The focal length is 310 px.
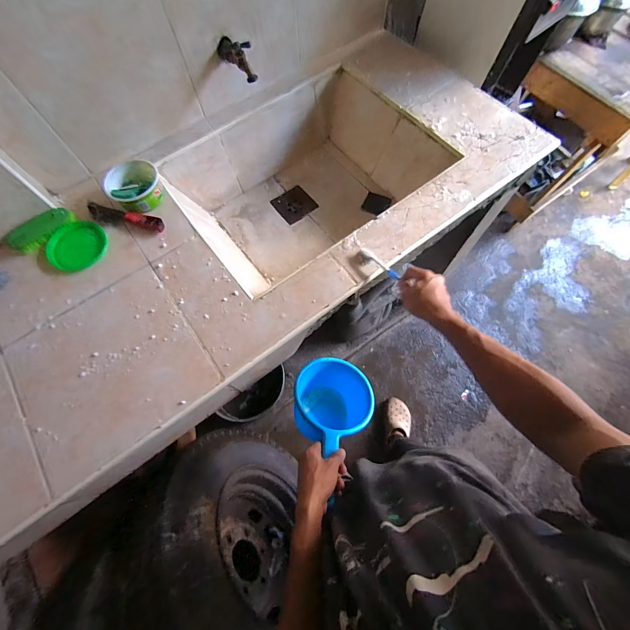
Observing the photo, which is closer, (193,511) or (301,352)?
(193,511)

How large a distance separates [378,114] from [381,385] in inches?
42.12

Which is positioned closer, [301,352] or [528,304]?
[301,352]

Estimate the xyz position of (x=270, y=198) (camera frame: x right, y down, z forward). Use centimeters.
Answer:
(-13.5, -35.4, 93.4)

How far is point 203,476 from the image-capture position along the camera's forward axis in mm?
776

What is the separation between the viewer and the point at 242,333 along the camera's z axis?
1.870 ft

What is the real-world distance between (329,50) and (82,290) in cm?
97.9

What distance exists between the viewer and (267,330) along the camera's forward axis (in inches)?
22.51

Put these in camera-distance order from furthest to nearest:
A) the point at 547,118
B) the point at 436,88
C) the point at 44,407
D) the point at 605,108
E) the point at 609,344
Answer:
the point at 547,118, the point at 609,344, the point at 605,108, the point at 436,88, the point at 44,407

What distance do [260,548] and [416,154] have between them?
1237mm

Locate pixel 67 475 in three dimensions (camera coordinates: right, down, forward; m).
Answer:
(-0.406, 0.263, 0.504)

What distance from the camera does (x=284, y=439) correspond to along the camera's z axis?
1.320m

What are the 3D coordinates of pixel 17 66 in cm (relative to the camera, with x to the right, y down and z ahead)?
(-51.7, -43.3, 53.5)

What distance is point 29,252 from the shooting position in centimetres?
65.1

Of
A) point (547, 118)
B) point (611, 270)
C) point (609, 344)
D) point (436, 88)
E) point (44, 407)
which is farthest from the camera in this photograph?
point (547, 118)

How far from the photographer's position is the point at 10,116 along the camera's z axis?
0.576 metres

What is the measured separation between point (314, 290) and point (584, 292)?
1785mm

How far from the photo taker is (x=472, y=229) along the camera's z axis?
3.275ft

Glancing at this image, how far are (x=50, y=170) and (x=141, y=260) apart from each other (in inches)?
11.82

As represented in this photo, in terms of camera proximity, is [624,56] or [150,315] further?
[624,56]

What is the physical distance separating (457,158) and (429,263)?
0.440m

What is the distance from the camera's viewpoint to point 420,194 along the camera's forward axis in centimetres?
68.2

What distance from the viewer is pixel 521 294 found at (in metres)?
1.631
